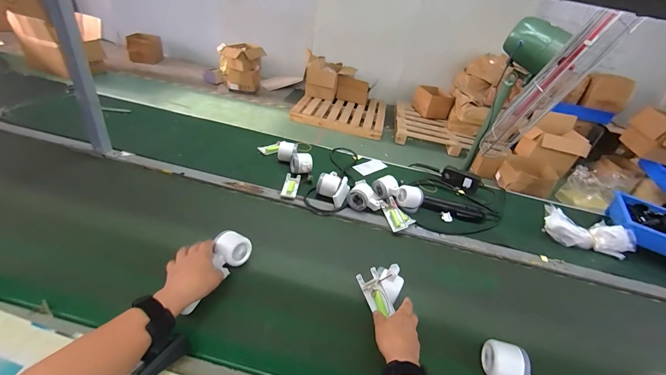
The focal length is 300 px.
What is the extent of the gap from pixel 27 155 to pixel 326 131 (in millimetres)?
2314

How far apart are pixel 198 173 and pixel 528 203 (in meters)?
1.00

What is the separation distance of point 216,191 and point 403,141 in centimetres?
236.9

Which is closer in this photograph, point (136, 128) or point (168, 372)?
point (168, 372)

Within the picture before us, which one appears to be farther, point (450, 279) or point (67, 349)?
point (450, 279)

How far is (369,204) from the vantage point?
2.565ft

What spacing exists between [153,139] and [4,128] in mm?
397

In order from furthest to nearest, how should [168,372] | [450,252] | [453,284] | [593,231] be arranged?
[593,231] → [450,252] → [453,284] → [168,372]

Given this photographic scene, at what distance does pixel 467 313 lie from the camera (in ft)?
1.96

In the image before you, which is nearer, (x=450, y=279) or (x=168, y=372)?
(x=168, y=372)

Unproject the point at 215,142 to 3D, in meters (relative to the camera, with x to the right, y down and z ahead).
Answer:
(-0.382, -0.148, 0.967)

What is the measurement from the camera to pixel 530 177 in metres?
2.28

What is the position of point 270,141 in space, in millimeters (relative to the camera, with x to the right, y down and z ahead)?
(-210, -154, 997)

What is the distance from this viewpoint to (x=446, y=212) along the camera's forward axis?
83.6cm

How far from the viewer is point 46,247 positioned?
0.61 metres

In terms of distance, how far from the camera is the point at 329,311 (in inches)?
21.82

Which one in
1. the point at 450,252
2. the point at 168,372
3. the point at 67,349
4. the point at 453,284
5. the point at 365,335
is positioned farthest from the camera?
the point at 450,252

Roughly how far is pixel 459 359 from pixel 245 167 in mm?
719

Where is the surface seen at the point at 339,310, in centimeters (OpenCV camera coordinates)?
(1.2, 23.1, 55.6)

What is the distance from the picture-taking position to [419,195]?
808 millimetres

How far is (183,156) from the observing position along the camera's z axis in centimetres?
87.2

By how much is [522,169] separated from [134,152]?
8.777 feet

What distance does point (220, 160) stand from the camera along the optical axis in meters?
0.91
